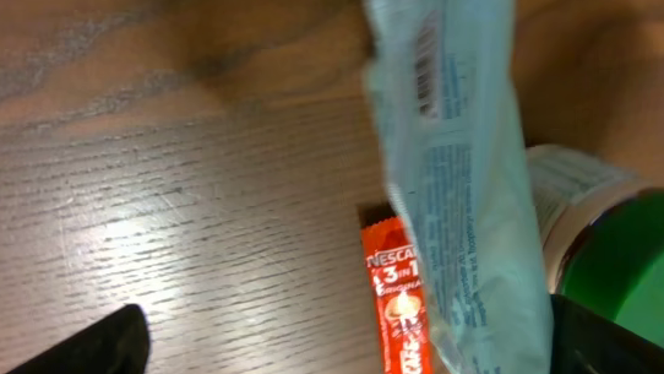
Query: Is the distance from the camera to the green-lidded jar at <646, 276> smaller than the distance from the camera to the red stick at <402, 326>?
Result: yep
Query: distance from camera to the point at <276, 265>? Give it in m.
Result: 0.185 metres or so.
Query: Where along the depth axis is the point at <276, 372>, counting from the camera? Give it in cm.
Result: Roughly 21.0 centimetres from the viewpoint.
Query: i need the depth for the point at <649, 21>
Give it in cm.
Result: It's roughly 18.2 centimetres from the lens.
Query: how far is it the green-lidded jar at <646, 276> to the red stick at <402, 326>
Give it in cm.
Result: About 11.3 centimetres apart.
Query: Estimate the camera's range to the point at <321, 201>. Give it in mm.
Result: I'd say 178 millimetres.
